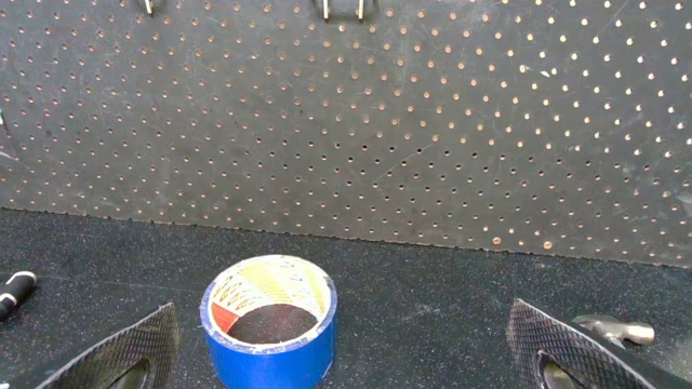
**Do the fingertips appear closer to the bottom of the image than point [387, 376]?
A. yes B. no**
B. no

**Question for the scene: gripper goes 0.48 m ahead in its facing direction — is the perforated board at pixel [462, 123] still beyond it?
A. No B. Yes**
A. No

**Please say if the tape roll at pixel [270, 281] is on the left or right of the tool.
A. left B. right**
A. left

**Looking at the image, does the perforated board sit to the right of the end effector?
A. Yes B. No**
A. Yes

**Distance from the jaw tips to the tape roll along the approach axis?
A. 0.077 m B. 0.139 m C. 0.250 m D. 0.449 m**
B. 0.139 m

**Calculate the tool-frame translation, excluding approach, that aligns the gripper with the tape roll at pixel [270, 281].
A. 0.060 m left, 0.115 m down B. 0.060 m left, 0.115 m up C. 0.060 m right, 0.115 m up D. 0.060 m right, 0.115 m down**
A. 0.060 m left, 0.115 m down

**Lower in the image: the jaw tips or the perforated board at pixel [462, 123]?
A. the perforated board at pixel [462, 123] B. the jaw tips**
B. the jaw tips

